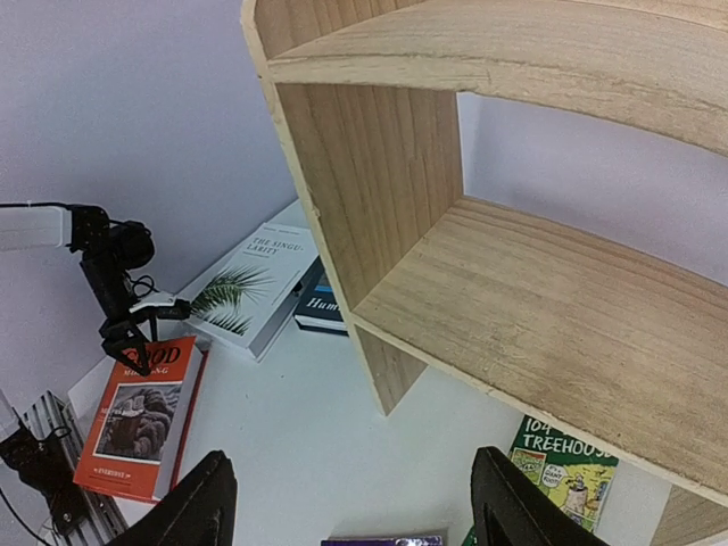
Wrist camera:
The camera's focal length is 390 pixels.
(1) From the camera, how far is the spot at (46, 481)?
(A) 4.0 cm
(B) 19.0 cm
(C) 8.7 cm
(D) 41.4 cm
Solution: D
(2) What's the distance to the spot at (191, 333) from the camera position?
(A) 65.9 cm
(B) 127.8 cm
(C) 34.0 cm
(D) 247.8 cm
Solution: A
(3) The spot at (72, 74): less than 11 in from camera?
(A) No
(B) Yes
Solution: A
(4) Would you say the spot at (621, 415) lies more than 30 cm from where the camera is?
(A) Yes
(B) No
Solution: B
